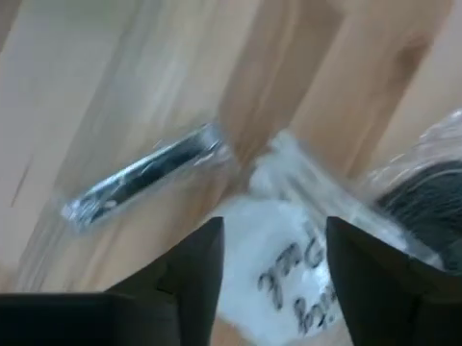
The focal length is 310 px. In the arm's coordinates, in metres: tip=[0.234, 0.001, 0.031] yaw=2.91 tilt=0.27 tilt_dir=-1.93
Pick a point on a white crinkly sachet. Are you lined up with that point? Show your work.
White crinkly sachet: at (284, 264)
Where the gripper would land: (273, 217)
Offset right in the image: about 0.004 m
Offset up in the image: about -0.021 m
Image right, in the arm's axes = (cos(yaw), sin(yaw)) = (cos(2.91), sin(2.91)) = (-0.973, 0.230)
Image up, in the arm's axes = (-sin(yaw), cos(yaw)) = (-0.230, -0.973)
Move = offset right * image right + offset up * image up = 0.004 * (-0.973, 0.230) + (-0.021) * (-0.230, -0.973) = (0.001, 0.021) m
Goal = tip + move = (0.234, 0.001) + (0.001, 0.021) = (0.235, 0.022) m
Distance to move = sqrt(0.001^2 + 0.021^2) = 0.021 m
Lined up (within 0.02 m)? 0.021 >= 0.02, so no
